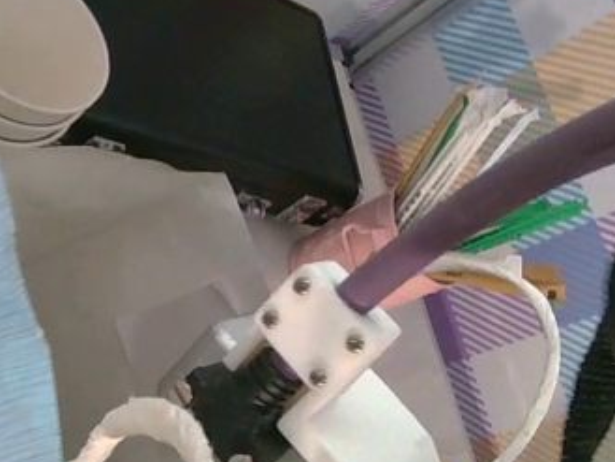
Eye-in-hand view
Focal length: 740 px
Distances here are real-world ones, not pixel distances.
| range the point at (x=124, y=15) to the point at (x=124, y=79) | 0.057 meters |
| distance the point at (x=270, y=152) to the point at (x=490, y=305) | 0.355 meters |
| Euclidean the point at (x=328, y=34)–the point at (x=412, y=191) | 0.357 meters |
